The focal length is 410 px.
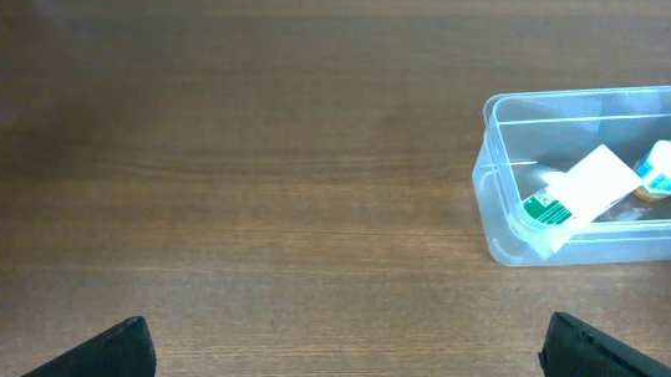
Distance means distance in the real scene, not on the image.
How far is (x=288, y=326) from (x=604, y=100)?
0.33 m

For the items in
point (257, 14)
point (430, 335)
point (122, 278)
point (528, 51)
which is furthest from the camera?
point (257, 14)

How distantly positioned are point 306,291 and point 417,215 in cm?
13.0

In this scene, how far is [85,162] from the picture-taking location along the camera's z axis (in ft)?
1.47

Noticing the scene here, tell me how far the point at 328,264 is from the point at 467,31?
374 mm

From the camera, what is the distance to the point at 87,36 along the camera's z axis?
555 millimetres

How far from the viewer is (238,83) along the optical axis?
0.50 meters

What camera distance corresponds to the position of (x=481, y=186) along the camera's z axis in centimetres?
39.7

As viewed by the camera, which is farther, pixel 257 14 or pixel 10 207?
pixel 257 14

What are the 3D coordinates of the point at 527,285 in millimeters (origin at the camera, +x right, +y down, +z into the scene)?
(174, 88, 357)

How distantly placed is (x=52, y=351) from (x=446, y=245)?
0.35 meters

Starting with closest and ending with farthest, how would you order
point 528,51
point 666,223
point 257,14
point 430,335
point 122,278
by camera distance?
1. point 666,223
2. point 430,335
3. point 122,278
4. point 528,51
5. point 257,14

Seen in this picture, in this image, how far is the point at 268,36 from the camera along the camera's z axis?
0.54 m

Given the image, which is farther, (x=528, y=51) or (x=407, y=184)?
(x=528, y=51)

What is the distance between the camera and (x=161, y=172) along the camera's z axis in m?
0.44

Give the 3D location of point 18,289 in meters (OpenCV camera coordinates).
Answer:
(-0.288, 0.092, 0.375)

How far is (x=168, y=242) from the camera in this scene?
1.288 feet

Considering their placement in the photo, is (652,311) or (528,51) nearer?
(652,311)

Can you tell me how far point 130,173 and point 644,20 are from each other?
2.257 feet

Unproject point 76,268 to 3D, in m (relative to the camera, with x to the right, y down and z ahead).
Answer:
(-0.241, 0.074, 0.383)

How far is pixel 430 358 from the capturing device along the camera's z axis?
0.33m

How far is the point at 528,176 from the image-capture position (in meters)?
0.41

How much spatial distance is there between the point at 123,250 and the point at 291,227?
160 mm
